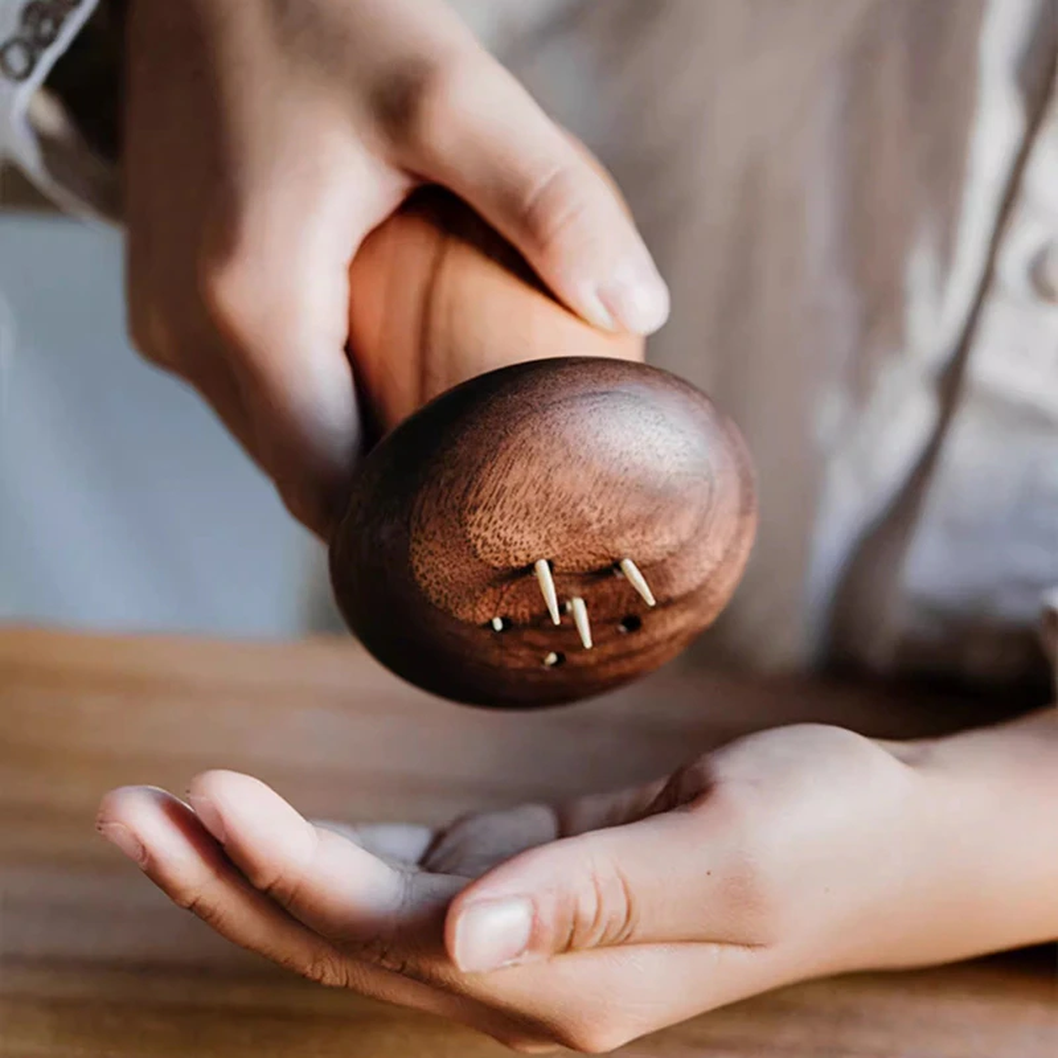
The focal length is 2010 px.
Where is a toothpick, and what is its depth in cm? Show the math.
Location: (548, 589)
Edge pixels: (540, 560), (558, 623)
Size in the image = √((558 − 540)² + (623 − 560)²) = 66 px
Real size ≈ 1.0 cm
Distance = focal length × real size / size in the image = 2010 × 1.0 / 66 = 30.5 cm
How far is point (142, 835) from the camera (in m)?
0.31
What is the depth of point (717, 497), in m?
0.32
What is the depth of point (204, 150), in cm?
40.6
